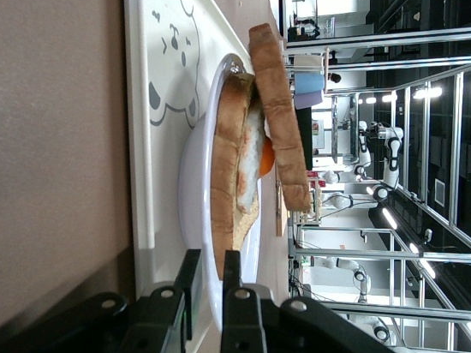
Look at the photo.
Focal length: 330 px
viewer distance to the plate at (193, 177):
22.1cm
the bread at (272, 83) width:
1.7cm
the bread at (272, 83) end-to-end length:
11.9cm
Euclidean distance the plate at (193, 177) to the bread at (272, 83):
7.9cm
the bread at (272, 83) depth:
20.1cm
